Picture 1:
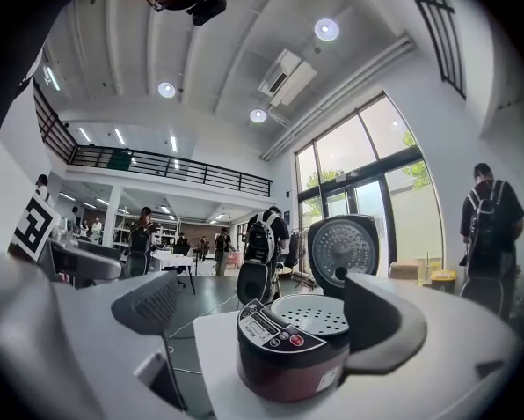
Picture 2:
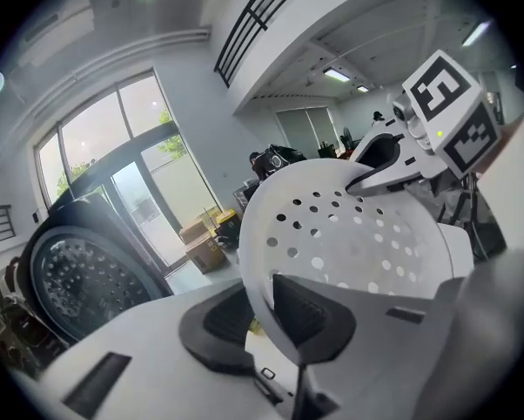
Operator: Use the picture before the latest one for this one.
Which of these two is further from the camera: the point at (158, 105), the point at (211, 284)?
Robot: The point at (158, 105).
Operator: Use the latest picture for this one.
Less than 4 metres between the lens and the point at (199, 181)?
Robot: Yes.
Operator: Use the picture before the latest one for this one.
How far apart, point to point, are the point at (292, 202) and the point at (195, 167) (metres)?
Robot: 3.43 metres.
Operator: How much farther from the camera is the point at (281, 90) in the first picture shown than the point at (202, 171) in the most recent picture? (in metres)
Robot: 0.64 metres.
